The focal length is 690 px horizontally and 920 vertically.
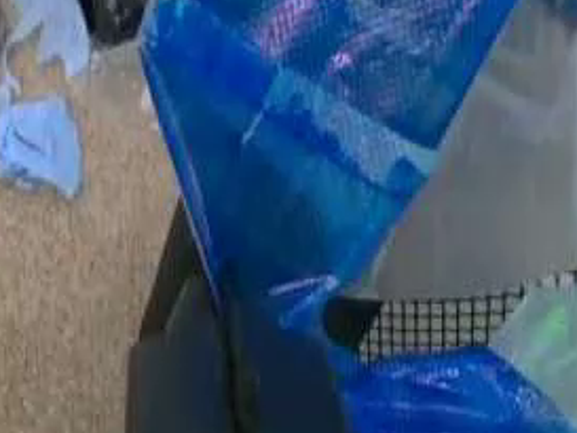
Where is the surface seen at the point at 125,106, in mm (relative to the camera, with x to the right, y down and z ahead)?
(-105, -53, 440)

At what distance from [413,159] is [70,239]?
291mm

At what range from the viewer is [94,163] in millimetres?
412

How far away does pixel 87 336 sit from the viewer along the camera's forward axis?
357 mm

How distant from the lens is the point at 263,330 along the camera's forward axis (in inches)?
4.55

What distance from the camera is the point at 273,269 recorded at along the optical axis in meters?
0.128

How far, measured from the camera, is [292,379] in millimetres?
107

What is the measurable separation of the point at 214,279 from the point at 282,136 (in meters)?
0.023

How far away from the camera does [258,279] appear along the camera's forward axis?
0.128 m

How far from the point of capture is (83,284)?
14.58 inches

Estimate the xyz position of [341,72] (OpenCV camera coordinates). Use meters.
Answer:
(0.008, -0.018, 0.125)

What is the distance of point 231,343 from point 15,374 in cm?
25.2

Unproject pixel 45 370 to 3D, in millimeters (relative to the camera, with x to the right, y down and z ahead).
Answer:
(-125, 60, 336)

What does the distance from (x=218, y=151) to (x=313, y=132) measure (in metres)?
0.017

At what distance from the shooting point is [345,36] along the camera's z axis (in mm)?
125

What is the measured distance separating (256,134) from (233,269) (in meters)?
0.019

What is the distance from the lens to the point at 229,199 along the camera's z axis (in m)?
0.125
